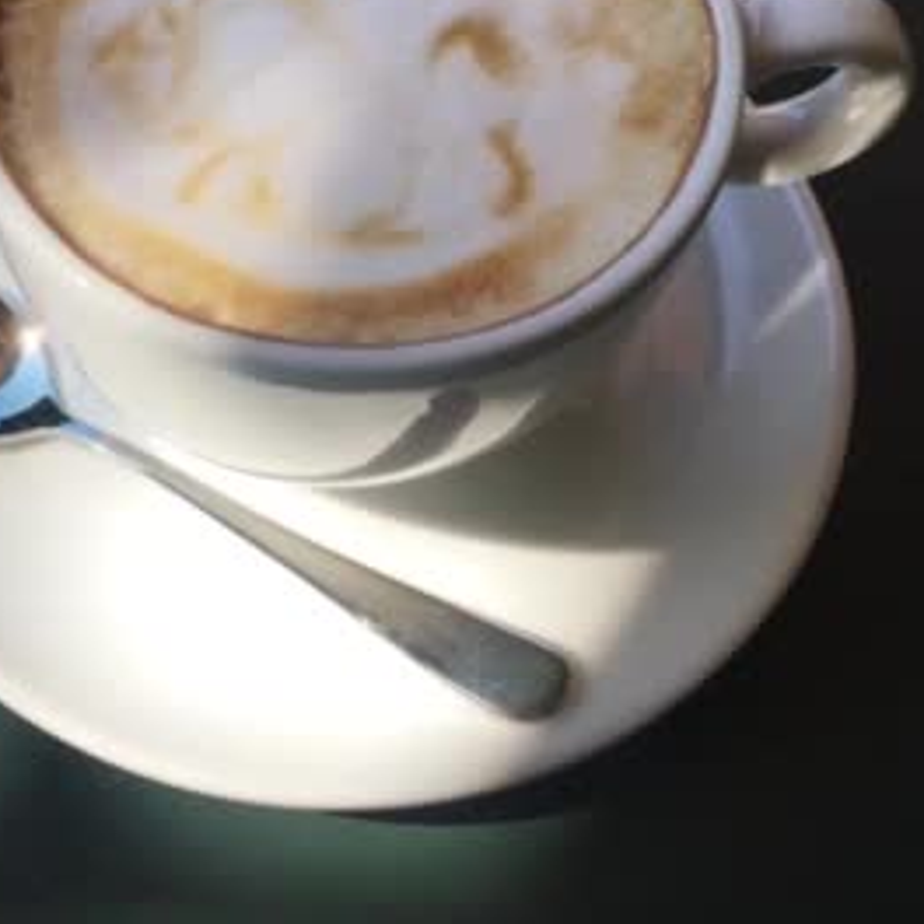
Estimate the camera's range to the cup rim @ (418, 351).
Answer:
~0.356 m
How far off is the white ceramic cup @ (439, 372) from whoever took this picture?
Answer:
~0.357 m
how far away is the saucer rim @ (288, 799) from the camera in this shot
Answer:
~0.379 m
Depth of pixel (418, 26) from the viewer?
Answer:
~0.389 m
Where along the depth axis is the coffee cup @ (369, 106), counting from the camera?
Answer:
~0.383 m
